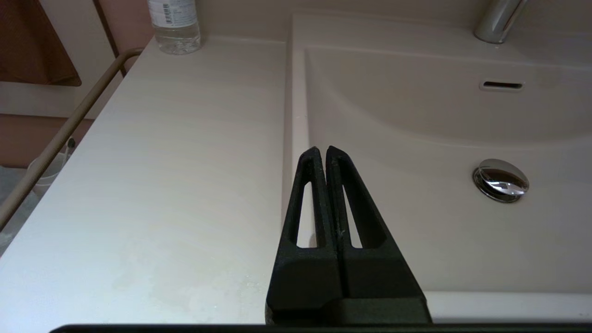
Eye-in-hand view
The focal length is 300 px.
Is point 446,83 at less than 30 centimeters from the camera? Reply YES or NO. NO
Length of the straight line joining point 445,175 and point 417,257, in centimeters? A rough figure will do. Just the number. 15
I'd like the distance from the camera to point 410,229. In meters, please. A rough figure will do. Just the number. 0.36
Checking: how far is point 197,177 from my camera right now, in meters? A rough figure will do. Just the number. 0.30
